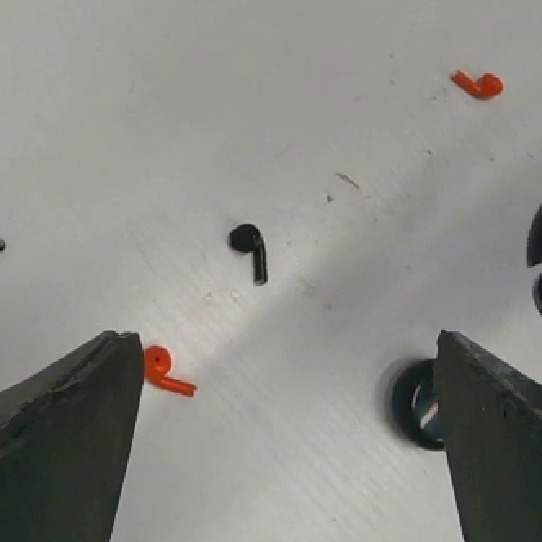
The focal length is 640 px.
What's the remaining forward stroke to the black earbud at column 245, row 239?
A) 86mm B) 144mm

B

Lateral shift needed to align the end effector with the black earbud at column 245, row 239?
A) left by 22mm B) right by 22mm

A

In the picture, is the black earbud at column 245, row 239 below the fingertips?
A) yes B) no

B

